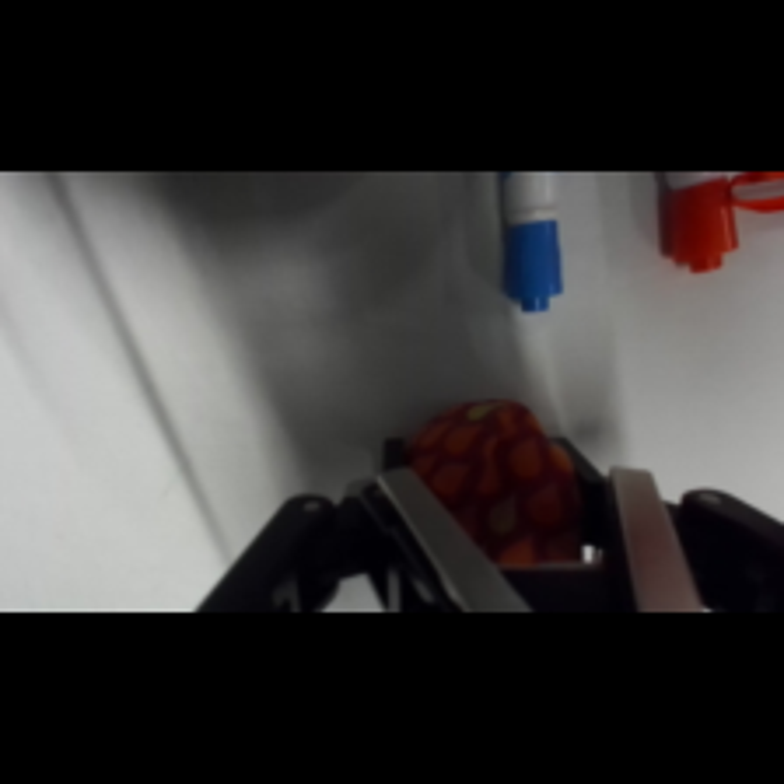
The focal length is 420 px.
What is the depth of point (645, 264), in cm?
15.5
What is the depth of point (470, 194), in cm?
14.8
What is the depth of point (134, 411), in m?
0.17
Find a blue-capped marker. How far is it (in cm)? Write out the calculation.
Location: (533, 271)
Edges: (510, 242), (559, 240)
Size in the image = √((559 − 510)² + (242 − 240)²) = 49 px
True size ≈ 1.6 cm
Distance = focal length × true size ÷ size in the image = 420 × 1.6 ÷ 49 = 13.7 cm
